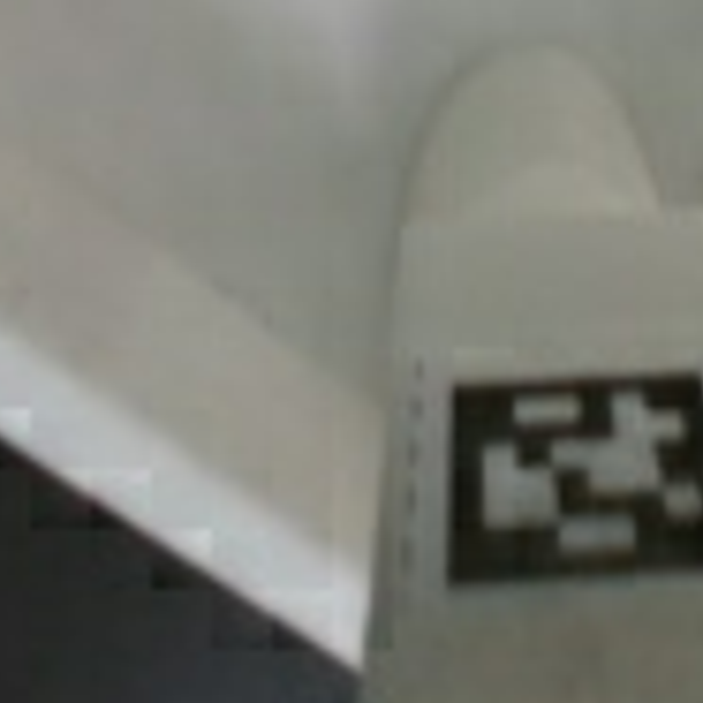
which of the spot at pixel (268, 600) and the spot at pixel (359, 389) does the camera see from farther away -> the spot at pixel (359, 389)
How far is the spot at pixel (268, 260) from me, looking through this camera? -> about 15.5 cm
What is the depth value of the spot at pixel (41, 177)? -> about 15.1 cm
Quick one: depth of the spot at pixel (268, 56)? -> about 14.9 cm
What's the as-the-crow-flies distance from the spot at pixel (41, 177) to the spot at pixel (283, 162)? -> about 2.9 cm
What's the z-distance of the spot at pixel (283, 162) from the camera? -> about 15.2 cm
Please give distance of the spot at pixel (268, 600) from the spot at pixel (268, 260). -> about 2.9 cm
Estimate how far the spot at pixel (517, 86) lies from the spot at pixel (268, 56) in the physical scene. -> about 3.1 cm
